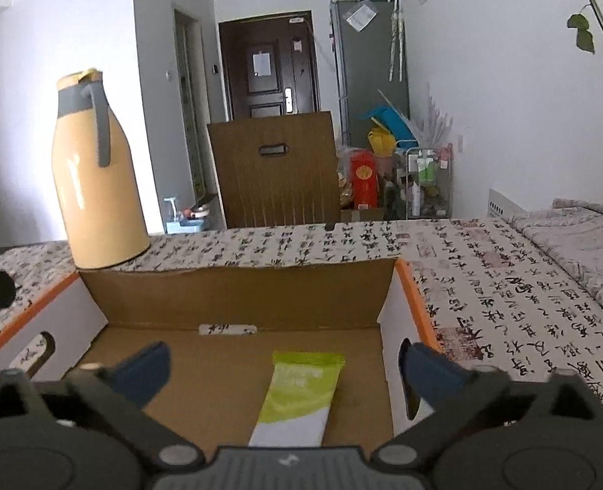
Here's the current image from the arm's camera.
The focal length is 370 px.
Is pixel (542, 110) further back in the scene than pixel (351, 441)? Reply YES or NO.
YES.

Which one is closer to the lens, pixel (265, 415) or pixel (271, 345), in this image?
Closer: pixel (265, 415)

how far away is pixel (122, 56) from the camera in this shot
(Unit: mm)
Approximately 2280 mm.

Give the depth of pixel (135, 182) relative to the camera. (Unit: mm)
It's 555 mm away.

is pixel (340, 316) further away than 470 mm from cam
Reply YES or NO.
NO.

